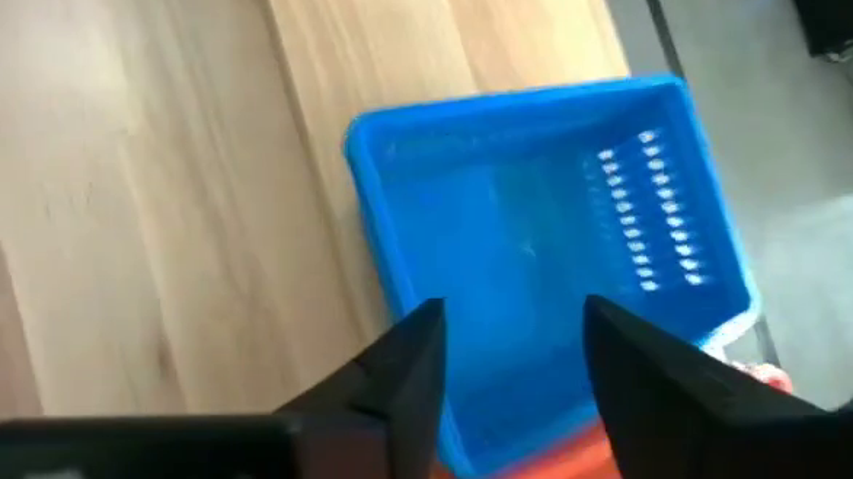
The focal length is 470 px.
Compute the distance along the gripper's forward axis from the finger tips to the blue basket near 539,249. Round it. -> 15 cm
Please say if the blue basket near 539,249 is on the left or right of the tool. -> right
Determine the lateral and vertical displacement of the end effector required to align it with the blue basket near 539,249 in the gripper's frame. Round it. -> 3 cm to the right, 4 cm down
